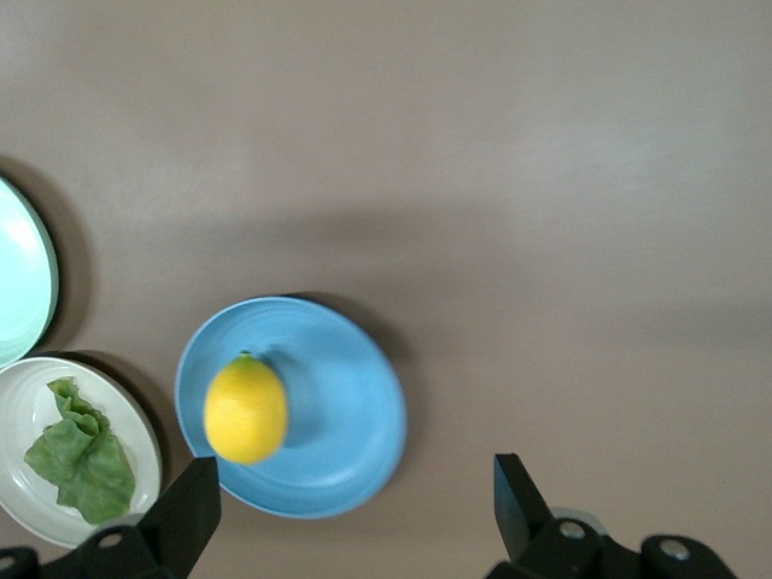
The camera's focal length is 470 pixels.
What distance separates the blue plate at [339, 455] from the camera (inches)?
Around 15.8 in
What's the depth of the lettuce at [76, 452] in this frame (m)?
Around 0.431 m
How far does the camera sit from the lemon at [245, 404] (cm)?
Around 34.4 cm
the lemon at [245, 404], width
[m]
Around 0.069 m
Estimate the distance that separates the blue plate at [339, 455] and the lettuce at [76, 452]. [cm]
Around 25.1 cm
